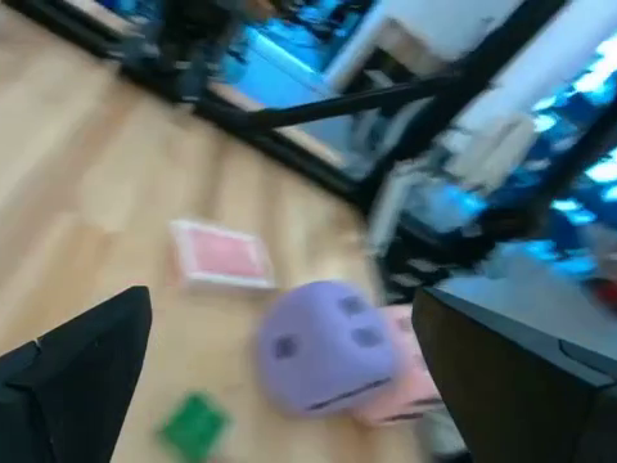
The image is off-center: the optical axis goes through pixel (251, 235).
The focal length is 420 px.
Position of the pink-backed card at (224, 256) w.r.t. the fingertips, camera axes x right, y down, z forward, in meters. (-0.034, 0.000, 0.266)
